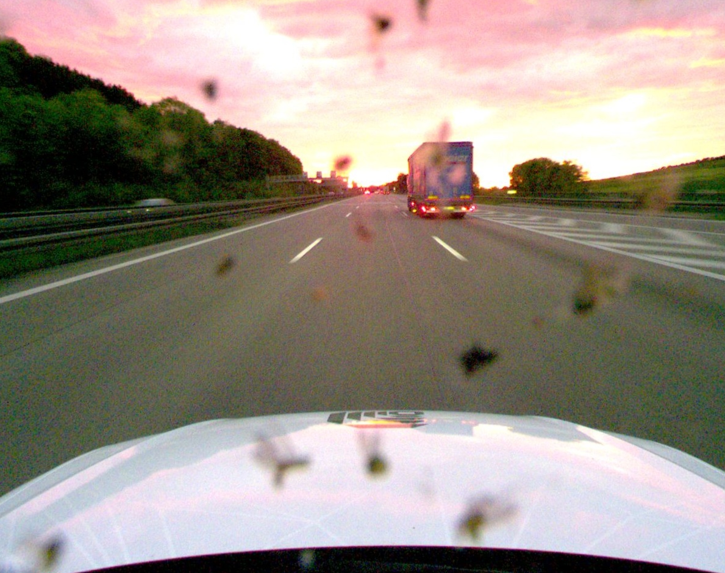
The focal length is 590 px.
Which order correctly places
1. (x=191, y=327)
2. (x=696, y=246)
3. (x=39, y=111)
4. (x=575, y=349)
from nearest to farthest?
1. (x=575, y=349)
2. (x=191, y=327)
3. (x=696, y=246)
4. (x=39, y=111)

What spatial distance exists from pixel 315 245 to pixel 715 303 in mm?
11107

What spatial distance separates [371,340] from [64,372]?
2.82m

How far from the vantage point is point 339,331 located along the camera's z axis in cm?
650

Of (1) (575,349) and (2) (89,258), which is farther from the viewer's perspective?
(2) (89,258)

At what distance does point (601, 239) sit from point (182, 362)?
46.7 ft

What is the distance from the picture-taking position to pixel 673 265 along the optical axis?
36.8 ft

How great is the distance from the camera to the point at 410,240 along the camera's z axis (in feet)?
58.9

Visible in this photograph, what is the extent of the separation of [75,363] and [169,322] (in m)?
1.71

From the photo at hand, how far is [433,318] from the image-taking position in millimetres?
7121

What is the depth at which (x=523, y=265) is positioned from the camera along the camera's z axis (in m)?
11.5

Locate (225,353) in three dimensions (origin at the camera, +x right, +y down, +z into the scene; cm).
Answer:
(-129, 59, 578)

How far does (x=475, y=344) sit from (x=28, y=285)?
8227mm

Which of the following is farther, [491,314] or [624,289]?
[624,289]

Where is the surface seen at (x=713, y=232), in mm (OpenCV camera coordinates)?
(10834, -1690, 18168)

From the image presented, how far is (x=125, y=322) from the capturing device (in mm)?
7330

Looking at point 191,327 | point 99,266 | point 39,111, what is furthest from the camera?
point 39,111

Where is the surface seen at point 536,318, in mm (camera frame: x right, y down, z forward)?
(2027, 343, 7024)

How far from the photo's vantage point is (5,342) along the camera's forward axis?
6441 millimetres

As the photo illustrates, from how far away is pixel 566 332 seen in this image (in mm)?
6261

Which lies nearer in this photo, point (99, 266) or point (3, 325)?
point (3, 325)

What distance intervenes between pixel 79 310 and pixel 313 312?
10.4 feet

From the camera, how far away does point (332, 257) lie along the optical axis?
13.6 metres
